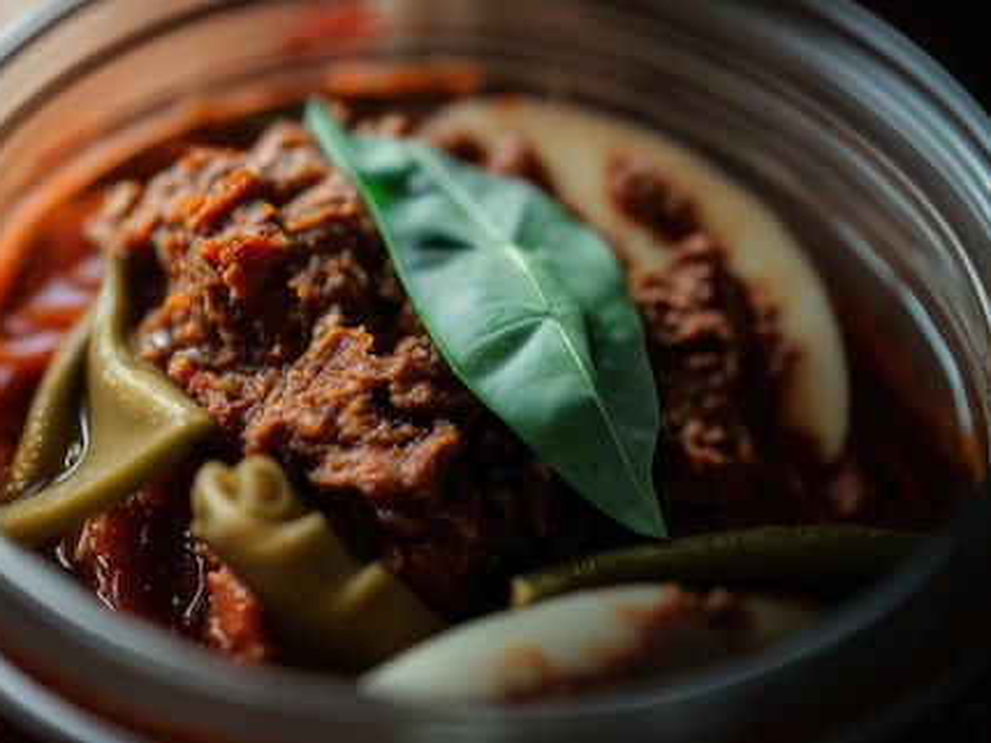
Give the depth of the green herb piece seen at [519, 311] relative to the camera.
1. 31 cm 2. 20 cm
=> 2
Give me the direct distance from the surface at [202, 17] to the surface at [399, 457].
1. 14 cm 2. 7 cm
=> 2
What is the distance between the camera and the sliced green bean seen at [737, 563]?
1. 4 cm 2. 11 cm 3. 19 cm 4. 7 cm
=> 3
Please tell me the depth of the white onion slice seen at [580, 644] as seen from the camera.
1. 31 cm 2. 18 cm
=> 2
